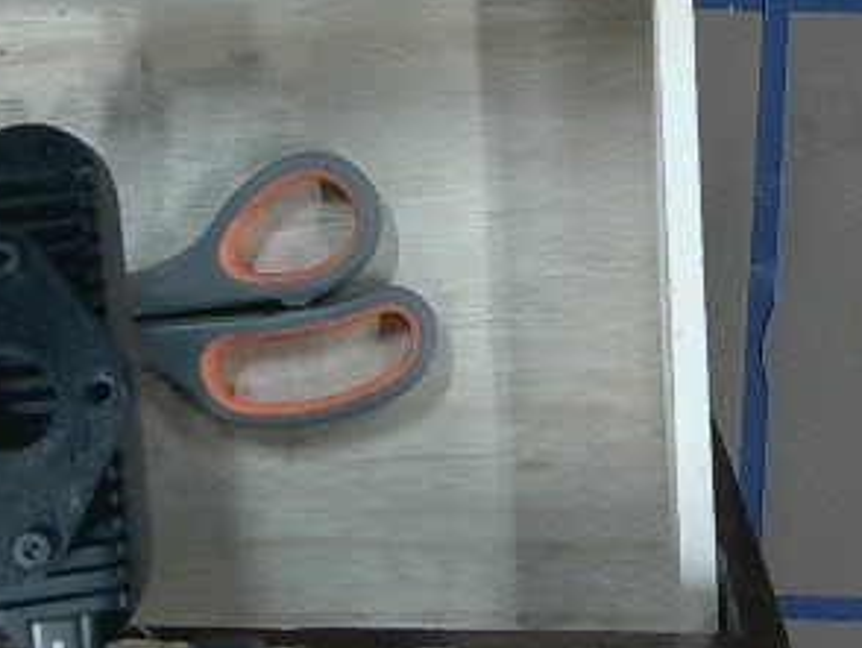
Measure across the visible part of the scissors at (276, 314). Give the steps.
Real span ≈ 6.9 cm
Opposite edges: (226, 204), (324, 420)
Span in pixels = sqrt((324 - 226)^2 + (420 - 204)^2) = 237 px
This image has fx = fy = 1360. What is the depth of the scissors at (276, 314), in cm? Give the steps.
Depth = focal length * real span / span in pixels = 1360 * 6.9 / 237 = 39.6 cm
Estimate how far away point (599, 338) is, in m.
0.40
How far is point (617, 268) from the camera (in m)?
0.40
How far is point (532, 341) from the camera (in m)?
0.40
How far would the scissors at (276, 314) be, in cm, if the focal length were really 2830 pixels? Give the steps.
Depth = focal length * real span / span in pixels = 2830 * 6.9 / 237 = 82.4 cm
